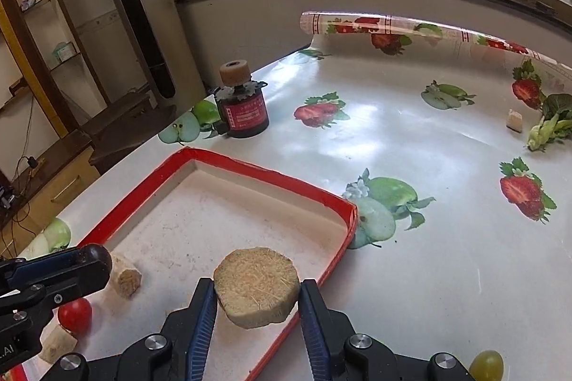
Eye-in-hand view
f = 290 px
Suppose the fingers open to 1.6 cm. Is the beige chunk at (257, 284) narrow enough to slip between them?
Answer: No
Tell me the move, in the camera's own directions (left/right, up/down, forward/back), that brings the small red round fruit at (75, 316) to where the beige chunk at (257, 284) is. Use centimeters. Round it. Use signs: + is left and down and forward.
Answer: [-15, -6, -9]
